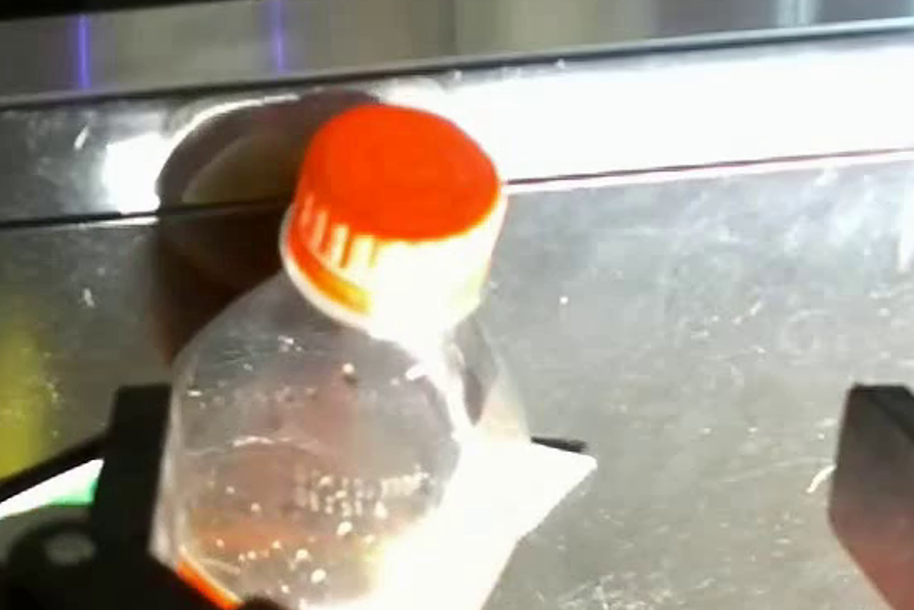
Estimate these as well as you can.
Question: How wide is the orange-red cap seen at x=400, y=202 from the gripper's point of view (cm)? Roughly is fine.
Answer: 3

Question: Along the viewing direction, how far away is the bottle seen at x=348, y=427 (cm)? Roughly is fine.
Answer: 20

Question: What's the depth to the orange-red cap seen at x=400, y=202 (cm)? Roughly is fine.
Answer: 18

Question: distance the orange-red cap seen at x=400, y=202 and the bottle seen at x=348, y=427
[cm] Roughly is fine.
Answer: 4

